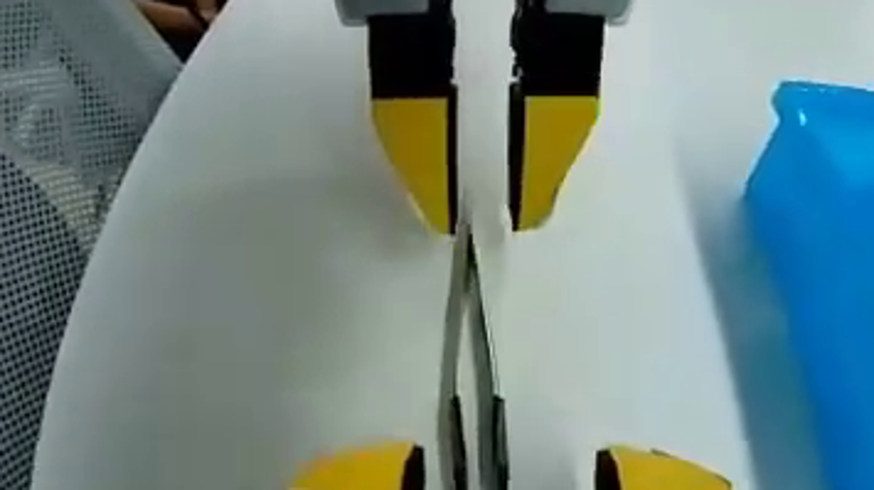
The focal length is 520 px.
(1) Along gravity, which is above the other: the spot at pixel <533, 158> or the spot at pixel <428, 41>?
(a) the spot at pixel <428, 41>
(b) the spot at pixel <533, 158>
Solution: a
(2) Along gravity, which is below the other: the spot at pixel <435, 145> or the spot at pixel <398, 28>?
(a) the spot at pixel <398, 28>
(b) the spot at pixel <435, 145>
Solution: b
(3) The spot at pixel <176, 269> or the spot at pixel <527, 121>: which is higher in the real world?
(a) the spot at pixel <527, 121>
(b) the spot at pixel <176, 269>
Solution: a
